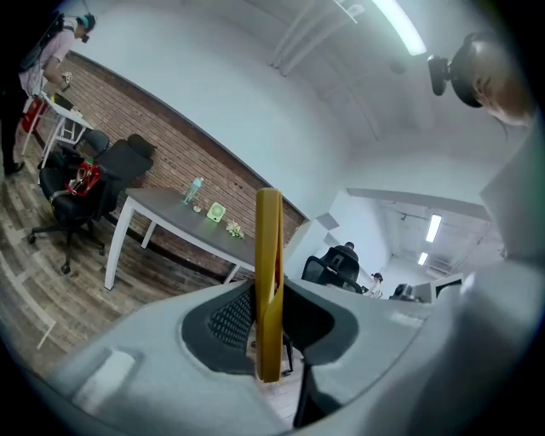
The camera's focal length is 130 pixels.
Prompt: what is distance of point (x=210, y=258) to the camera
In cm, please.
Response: 148.4

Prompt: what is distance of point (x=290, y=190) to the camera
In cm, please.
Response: 161.0

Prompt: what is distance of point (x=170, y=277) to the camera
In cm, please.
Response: 104.0

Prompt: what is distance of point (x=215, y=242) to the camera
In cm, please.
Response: 70.8

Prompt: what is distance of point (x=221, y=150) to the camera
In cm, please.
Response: 129.1

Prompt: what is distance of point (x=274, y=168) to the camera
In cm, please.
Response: 146.3

